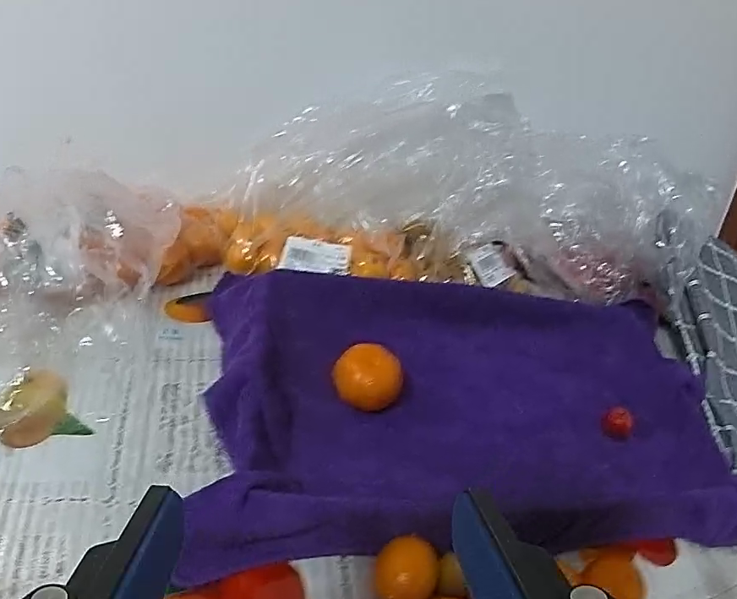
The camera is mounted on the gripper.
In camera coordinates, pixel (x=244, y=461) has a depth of 9.6 in.
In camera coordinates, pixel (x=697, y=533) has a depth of 10.7 in.
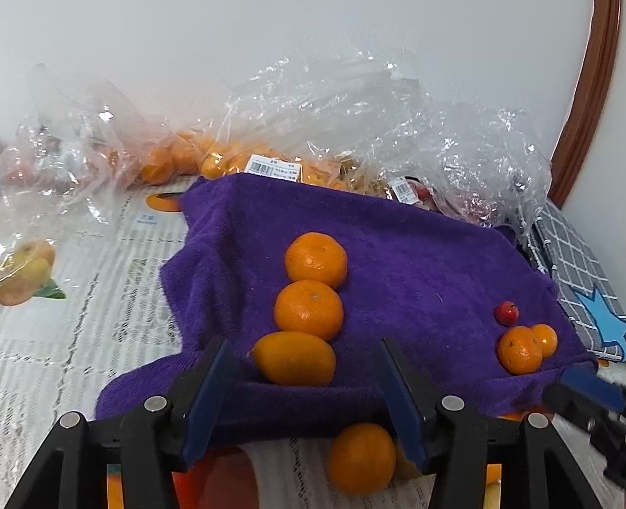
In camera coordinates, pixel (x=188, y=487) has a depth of 3.9 in.
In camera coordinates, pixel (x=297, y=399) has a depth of 4.7 in.
